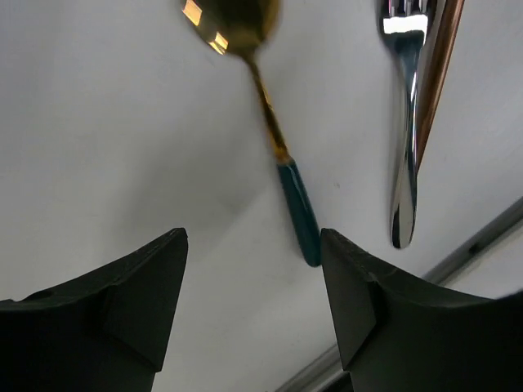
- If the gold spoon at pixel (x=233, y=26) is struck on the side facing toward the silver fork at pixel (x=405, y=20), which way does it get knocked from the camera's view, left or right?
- Left.
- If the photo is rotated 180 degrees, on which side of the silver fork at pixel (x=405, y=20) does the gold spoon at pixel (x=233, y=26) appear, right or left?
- Right.
